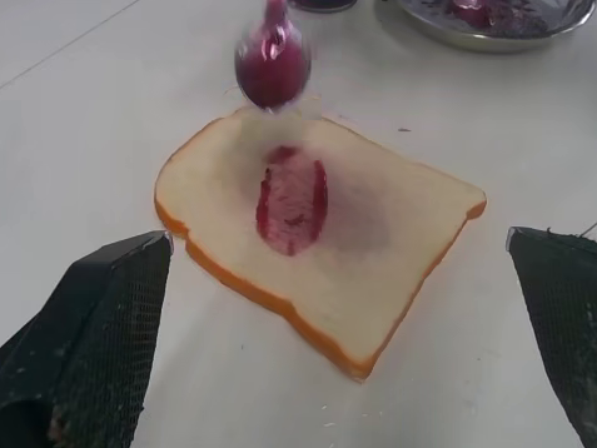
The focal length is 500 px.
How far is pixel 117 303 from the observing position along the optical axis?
7.5 centimetres

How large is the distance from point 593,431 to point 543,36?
28.2 cm

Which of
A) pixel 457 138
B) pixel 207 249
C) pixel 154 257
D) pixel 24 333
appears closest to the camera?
pixel 24 333

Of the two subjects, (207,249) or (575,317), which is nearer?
(575,317)

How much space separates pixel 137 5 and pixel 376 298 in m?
0.284

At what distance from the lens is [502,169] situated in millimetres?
256

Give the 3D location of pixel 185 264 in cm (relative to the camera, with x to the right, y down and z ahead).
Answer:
(-4.9, 1.8, 21.5)

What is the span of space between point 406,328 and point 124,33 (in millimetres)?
268

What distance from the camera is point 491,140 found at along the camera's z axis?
269 mm

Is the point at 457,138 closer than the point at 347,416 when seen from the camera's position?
No

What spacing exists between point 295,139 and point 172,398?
5.27 inches

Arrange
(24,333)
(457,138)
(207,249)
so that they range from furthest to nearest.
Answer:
(457,138)
(207,249)
(24,333)

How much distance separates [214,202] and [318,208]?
4.7 cm

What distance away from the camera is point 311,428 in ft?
0.578

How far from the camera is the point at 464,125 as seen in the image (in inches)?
10.85

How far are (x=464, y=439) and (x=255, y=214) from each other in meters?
0.120

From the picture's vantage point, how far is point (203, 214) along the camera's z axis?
8.70 inches

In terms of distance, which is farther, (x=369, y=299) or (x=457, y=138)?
(x=457, y=138)

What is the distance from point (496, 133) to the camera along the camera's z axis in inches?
10.73

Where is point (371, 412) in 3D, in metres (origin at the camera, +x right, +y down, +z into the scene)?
(0.026, 0.068, 0.180)

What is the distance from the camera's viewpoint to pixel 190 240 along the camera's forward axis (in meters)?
0.213

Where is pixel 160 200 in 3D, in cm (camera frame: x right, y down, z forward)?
(-6.3, -1.1, 22.6)

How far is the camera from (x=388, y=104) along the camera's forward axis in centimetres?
28.6
